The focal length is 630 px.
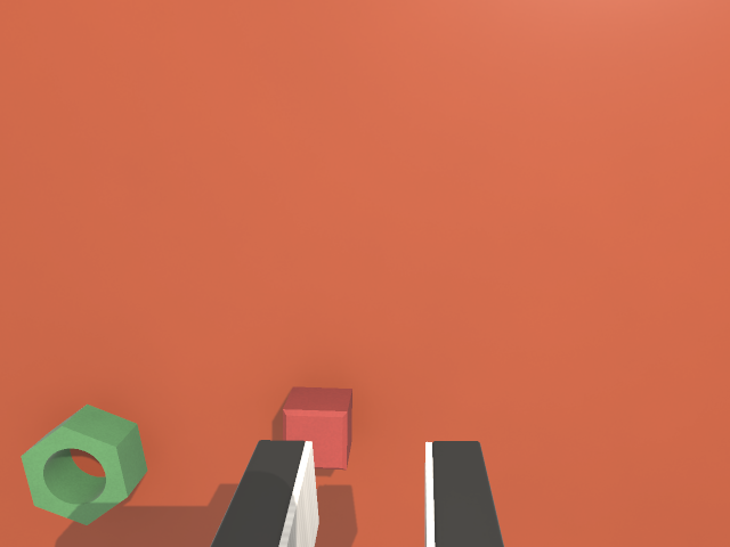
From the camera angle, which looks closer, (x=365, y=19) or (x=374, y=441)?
(x=365, y=19)

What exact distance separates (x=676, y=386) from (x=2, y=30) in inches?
9.77

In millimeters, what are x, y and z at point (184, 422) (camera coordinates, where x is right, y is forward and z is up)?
(-64, 230, -53)

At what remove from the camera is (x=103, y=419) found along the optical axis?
226mm

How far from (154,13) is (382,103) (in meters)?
0.07

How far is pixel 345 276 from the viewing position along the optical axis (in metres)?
0.21

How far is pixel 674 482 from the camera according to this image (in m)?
0.22

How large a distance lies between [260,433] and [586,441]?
0.12 m

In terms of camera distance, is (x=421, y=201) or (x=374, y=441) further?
(x=374, y=441)

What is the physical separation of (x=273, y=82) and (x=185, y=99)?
0.03 meters

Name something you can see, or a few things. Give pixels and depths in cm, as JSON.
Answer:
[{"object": "nut", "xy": [73, 483], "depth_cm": 23.0}, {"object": "block", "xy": [321, 423], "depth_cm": 20.4}]

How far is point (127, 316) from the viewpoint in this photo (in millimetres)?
222

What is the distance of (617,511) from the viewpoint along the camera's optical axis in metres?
0.23

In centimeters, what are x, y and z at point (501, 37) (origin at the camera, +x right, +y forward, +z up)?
(4.2, 19.3, 7.3)

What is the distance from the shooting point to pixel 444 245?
0.686 feet

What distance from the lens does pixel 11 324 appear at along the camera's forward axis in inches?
8.89

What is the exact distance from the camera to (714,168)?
0.20 meters
